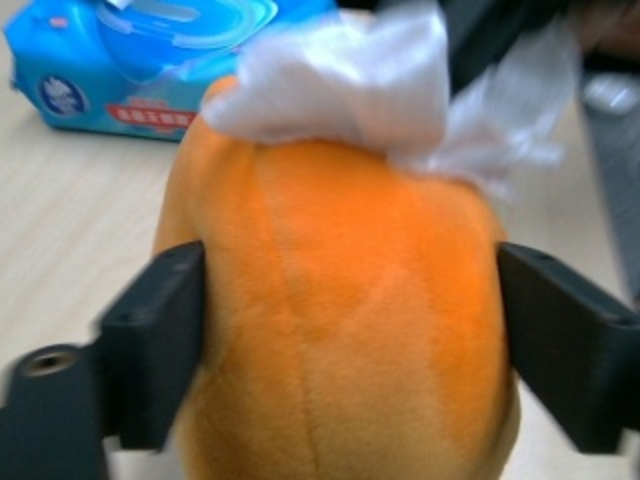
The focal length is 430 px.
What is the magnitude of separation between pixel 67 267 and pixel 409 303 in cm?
20.1

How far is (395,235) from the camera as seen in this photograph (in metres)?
0.09

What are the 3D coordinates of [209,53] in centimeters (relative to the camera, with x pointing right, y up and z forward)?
(-6.5, 10.9, 25.0)

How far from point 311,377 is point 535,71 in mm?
96

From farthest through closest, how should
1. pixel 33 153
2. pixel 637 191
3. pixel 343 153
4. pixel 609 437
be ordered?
pixel 637 191, pixel 33 153, pixel 343 153, pixel 609 437

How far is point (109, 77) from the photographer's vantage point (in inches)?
9.93

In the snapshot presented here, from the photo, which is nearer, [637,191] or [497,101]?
[497,101]

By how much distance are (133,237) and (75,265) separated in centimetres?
3.2

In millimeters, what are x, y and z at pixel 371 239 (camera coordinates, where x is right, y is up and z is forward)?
(11, 0, 92)

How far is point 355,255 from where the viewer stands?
90 mm

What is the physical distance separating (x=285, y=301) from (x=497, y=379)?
0.04 meters

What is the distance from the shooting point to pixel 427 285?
0.296 feet

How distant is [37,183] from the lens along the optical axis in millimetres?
264

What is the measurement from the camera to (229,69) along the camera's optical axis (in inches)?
9.55

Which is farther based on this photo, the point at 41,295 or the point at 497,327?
the point at 41,295

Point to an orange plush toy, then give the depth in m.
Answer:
[339, 323], 0.073 m

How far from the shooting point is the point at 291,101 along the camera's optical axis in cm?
8.9

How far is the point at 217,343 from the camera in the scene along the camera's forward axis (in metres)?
0.08
